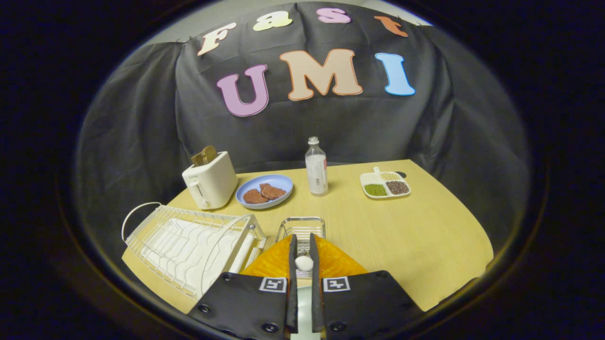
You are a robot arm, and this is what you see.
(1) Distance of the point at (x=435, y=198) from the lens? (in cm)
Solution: 34.9 centimetres
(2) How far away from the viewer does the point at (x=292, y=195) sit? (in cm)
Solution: 51.4 centimetres
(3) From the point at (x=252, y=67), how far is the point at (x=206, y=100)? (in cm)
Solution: 36.7 centimetres
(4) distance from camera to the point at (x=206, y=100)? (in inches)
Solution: 27.5 inches
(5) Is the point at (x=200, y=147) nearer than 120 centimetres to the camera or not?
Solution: yes
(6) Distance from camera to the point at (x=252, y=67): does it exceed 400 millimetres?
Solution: yes
